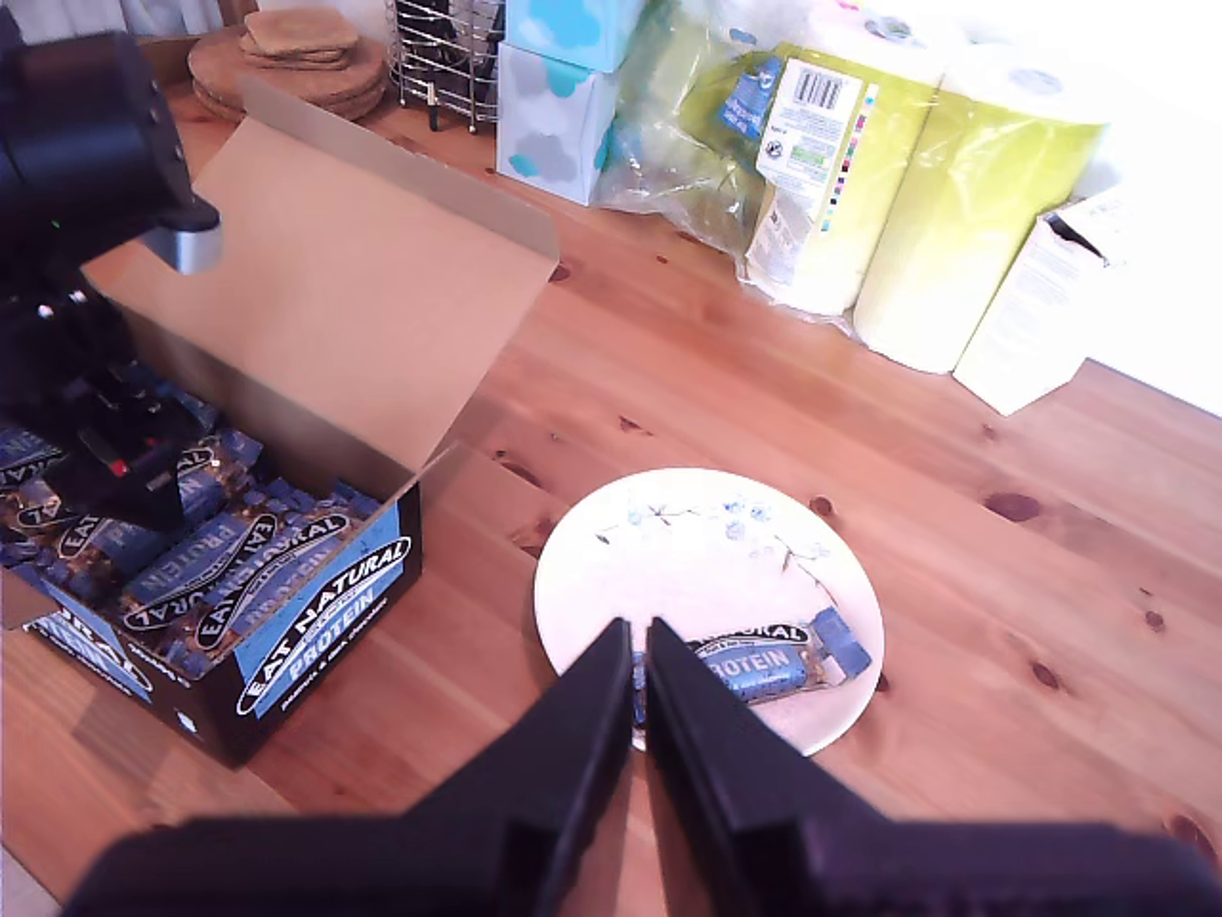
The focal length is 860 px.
Input: Is the box at column 558, row 106 or is the plate at column 701, row 549 the farther one from the camera?
Output: The box, it's more distant.
Input: Give me the width of the box at column 558, row 106, please.
Output: 4.1 inches wide.
